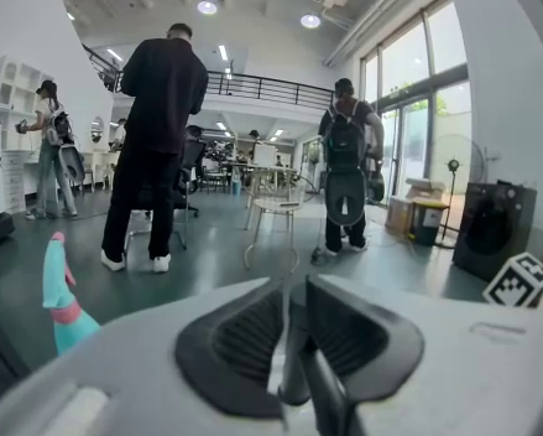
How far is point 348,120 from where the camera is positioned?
47.90 inches

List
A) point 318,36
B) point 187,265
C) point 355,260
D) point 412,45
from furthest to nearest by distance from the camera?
point 318,36, point 412,45, point 355,260, point 187,265

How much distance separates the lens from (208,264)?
4.478 ft

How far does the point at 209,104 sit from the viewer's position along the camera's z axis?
15.111 ft

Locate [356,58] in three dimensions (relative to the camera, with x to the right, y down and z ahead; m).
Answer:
(2.335, -4.333, 3.674)

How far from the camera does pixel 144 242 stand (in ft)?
4.945

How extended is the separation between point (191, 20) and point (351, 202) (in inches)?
281.45

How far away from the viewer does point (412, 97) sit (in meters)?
2.490

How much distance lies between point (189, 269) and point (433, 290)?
176.1 cm

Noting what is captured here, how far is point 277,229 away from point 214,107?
14.500 feet

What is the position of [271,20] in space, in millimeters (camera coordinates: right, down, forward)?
(-140, -6023, 3835)

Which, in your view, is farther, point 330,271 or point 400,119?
point 400,119

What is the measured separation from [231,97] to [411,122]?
460.4 cm

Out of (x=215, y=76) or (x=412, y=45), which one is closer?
(x=412, y=45)

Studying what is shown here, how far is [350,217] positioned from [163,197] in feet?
4.215

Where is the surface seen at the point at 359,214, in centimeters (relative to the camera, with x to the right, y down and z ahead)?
(62.9, -0.9, 126.5)

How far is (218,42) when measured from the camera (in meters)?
4.125

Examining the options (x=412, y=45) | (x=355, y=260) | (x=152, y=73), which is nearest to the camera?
(x=152, y=73)

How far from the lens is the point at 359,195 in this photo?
130.1 centimetres

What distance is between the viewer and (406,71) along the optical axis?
2532 millimetres

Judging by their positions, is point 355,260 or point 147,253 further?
point 355,260

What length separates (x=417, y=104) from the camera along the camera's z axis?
2.526 metres

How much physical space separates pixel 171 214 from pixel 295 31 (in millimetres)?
6535
